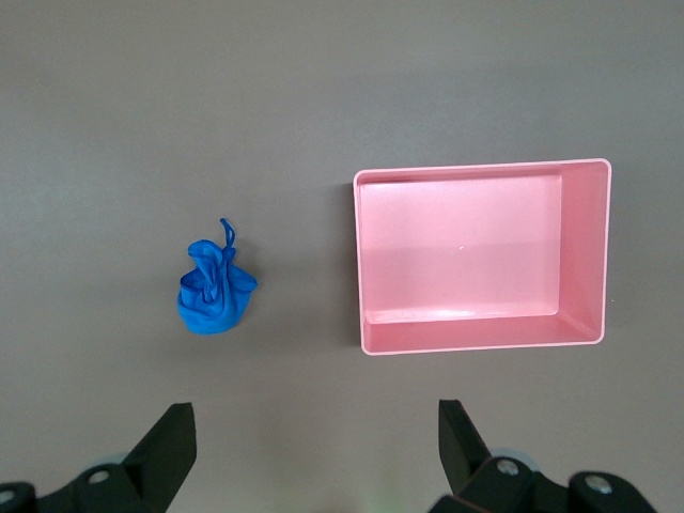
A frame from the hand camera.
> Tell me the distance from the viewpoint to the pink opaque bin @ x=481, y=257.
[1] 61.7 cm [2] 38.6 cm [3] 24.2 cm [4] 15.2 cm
[1] 61.7 cm
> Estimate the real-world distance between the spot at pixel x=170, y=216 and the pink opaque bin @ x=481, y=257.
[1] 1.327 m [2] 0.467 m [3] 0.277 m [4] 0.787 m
[2] 0.467 m
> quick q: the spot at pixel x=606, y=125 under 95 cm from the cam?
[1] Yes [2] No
[1] Yes
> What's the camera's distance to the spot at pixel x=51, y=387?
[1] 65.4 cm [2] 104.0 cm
[1] 65.4 cm
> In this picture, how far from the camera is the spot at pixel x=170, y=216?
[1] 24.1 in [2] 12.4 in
[1] 24.1 in
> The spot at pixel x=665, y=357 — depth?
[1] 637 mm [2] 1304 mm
[1] 637 mm
